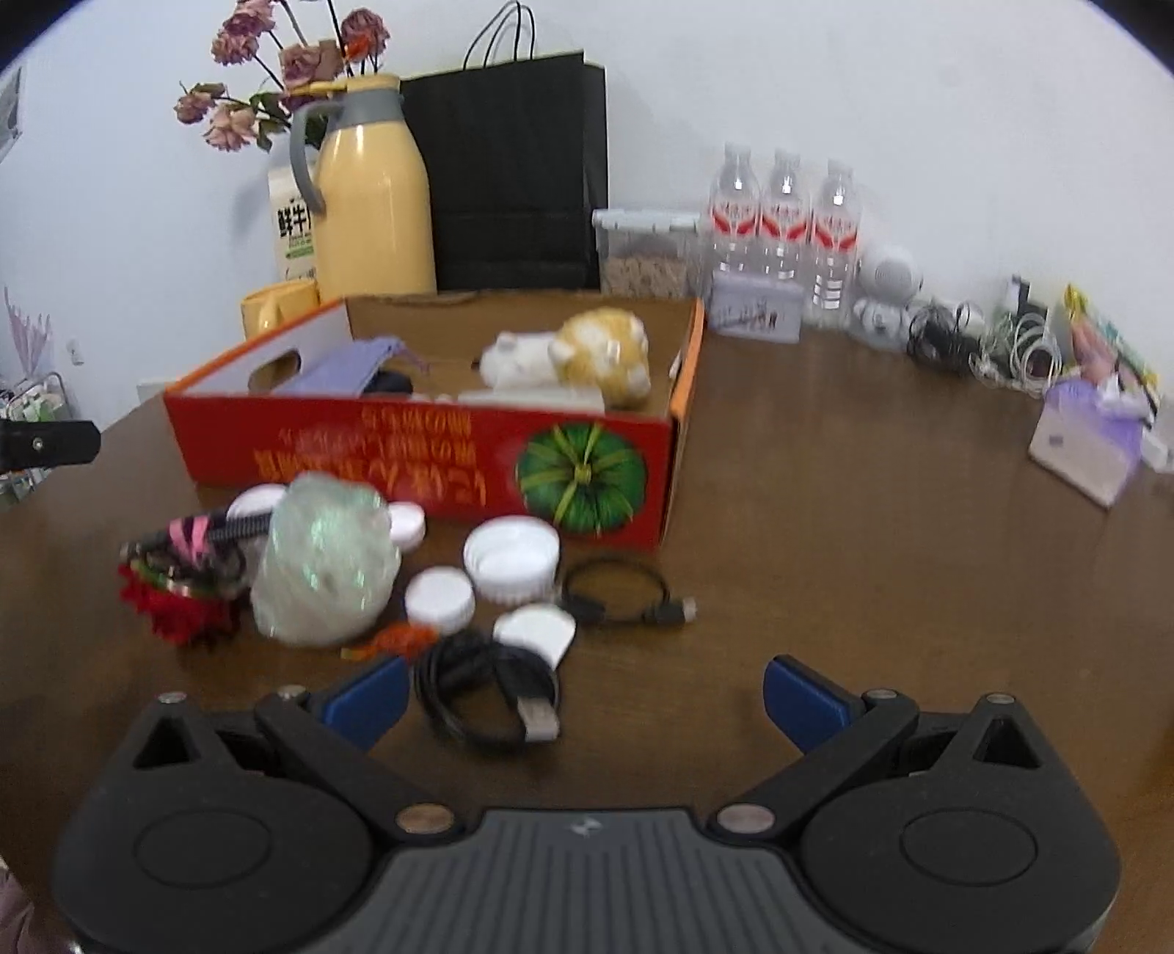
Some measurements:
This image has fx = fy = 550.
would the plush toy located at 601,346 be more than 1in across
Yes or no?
Yes.
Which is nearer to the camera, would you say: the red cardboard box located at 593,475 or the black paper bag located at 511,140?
The red cardboard box.
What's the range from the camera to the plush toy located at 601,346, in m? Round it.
0.30m.
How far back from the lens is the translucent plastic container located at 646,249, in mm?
537mm.
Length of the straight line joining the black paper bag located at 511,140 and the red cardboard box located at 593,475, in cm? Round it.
52cm.
